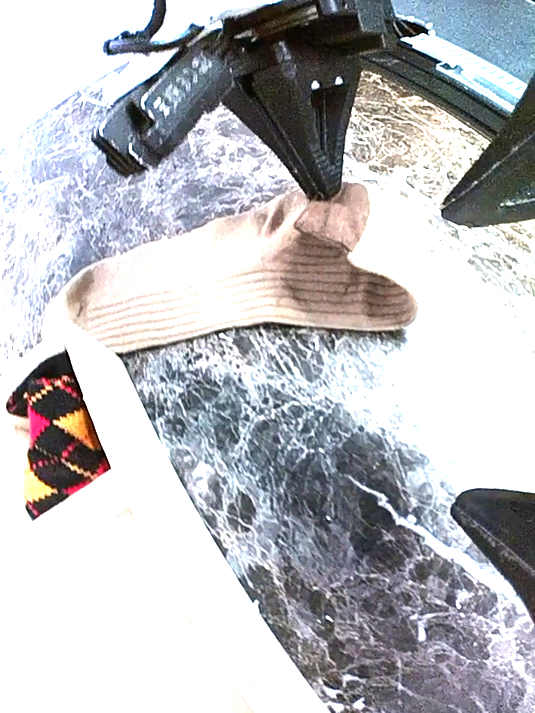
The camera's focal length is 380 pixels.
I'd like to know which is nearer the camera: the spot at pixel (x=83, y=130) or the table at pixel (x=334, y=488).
The table at pixel (x=334, y=488) sits closer.

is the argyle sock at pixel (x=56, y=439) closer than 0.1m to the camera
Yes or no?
No

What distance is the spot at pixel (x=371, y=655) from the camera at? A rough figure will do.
Estimated at 0.14m.

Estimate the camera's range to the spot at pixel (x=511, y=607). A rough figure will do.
Its depth is about 0.14m.

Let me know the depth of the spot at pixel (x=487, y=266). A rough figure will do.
Looks like 0.20m.

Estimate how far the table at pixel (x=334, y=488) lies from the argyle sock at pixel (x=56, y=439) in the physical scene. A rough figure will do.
Roughly 0.13m.

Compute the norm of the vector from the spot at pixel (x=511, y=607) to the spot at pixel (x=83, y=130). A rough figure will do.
It comes to 0.53m.

